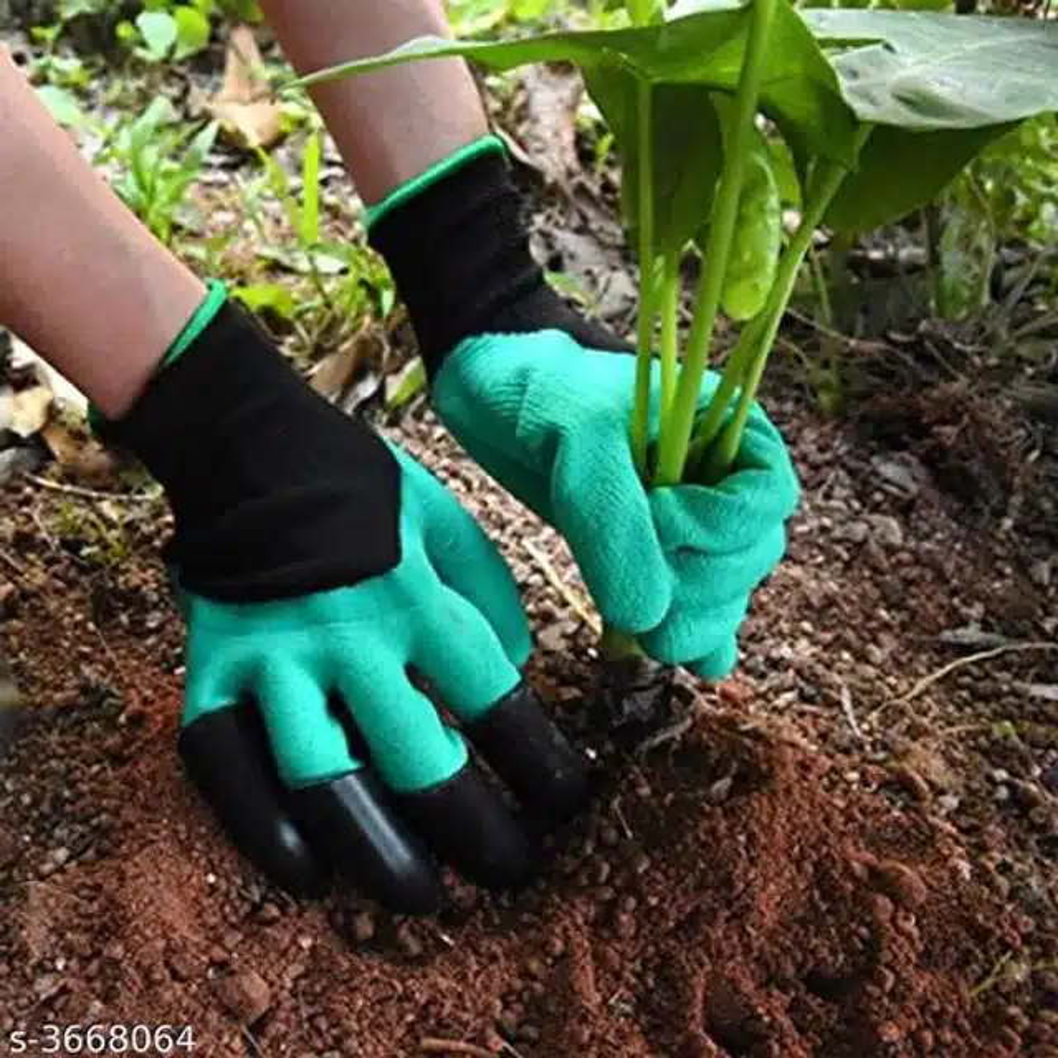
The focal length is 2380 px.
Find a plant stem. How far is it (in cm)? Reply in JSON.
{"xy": [645, 283], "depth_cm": 75.7}
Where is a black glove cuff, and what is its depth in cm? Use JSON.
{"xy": [260, 471], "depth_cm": 82.9}
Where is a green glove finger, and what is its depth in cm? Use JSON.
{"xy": [471, 566], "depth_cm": 85.9}
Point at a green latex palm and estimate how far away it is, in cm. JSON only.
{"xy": [605, 500], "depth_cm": 79.1}
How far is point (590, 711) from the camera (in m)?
0.87
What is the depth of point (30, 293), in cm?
81.2
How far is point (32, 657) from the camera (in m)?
0.89
